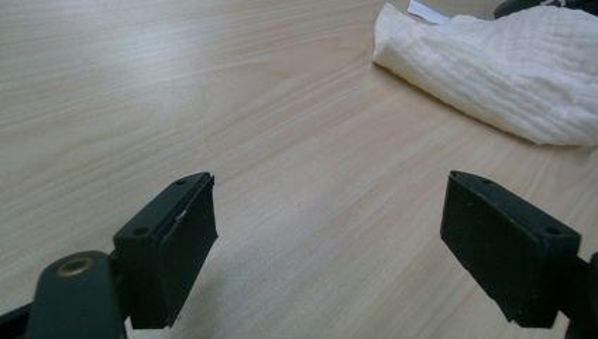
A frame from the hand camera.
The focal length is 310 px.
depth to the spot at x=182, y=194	83mm
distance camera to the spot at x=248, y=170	159mm
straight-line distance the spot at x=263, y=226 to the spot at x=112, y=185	71mm
